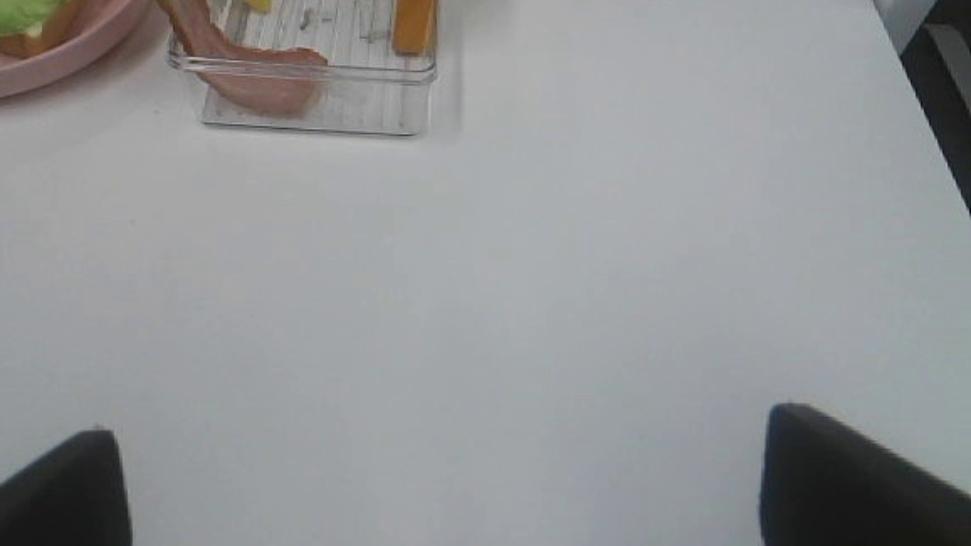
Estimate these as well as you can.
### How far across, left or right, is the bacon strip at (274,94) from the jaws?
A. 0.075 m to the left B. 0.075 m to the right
A. 0.075 m to the left

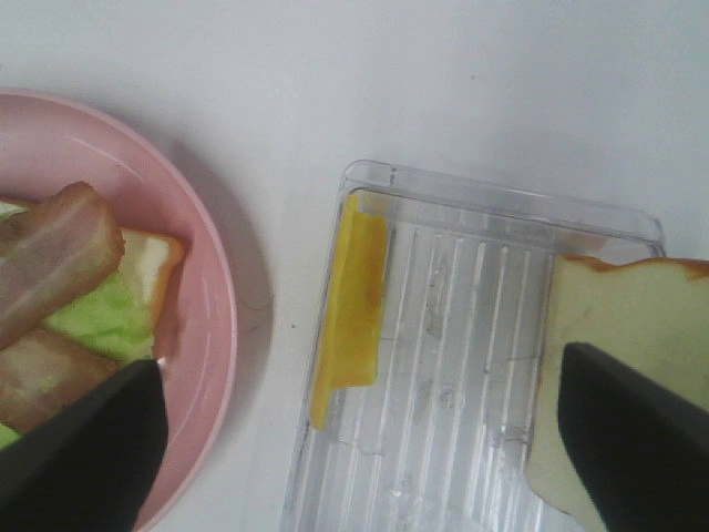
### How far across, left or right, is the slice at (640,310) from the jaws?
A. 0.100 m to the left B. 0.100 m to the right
B. 0.100 m to the right

